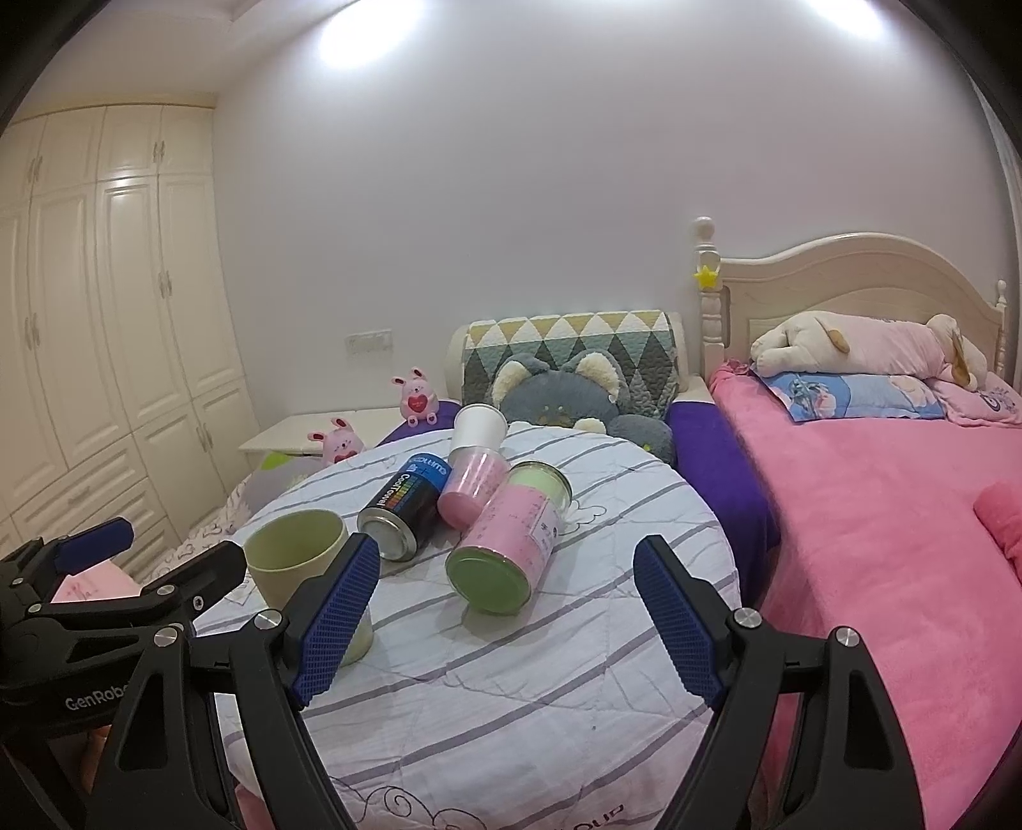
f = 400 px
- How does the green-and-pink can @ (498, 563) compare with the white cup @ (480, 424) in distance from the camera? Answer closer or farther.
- closer
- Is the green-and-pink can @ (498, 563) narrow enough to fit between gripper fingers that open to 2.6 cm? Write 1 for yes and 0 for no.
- 0
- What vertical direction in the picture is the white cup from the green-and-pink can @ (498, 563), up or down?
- up
